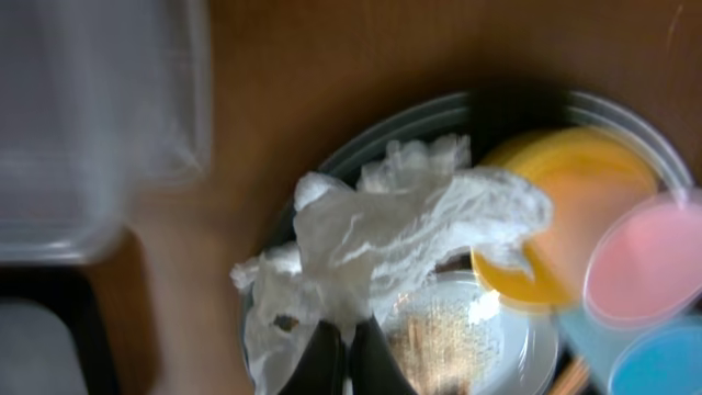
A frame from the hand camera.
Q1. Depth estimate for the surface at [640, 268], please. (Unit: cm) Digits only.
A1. 18.7

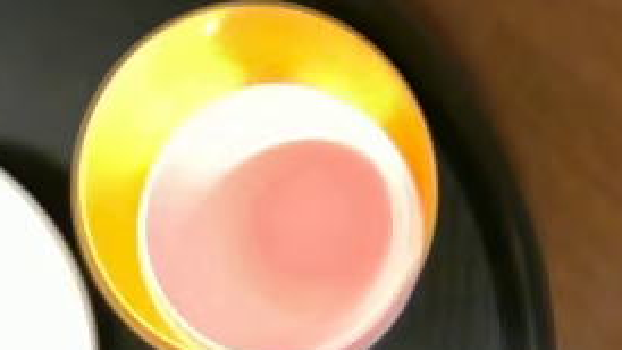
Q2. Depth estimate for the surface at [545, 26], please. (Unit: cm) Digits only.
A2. 28.3

